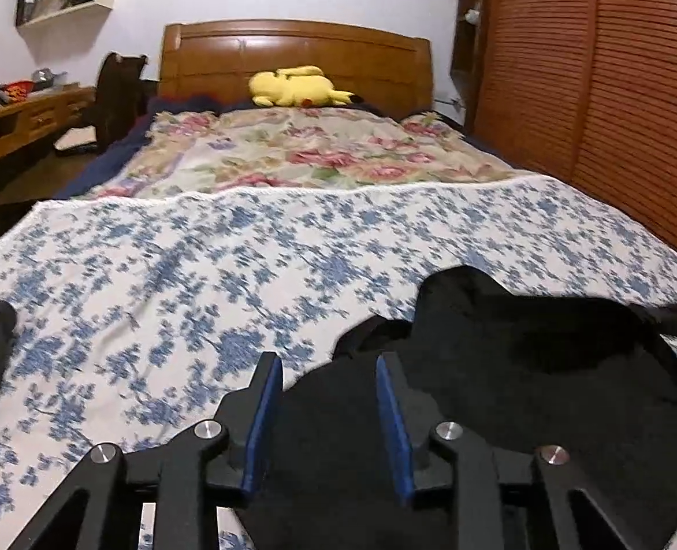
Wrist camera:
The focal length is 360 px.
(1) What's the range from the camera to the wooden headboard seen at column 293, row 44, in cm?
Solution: 148.8 cm
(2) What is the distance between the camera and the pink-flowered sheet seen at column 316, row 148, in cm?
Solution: 103.1 cm
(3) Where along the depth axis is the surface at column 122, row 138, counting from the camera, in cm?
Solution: 100.6 cm
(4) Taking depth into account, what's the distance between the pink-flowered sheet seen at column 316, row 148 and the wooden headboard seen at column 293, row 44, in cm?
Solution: 89.3 cm
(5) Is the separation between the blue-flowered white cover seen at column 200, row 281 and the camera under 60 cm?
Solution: Yep
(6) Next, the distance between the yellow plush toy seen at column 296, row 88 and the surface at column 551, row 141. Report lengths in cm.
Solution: 107.5 cm
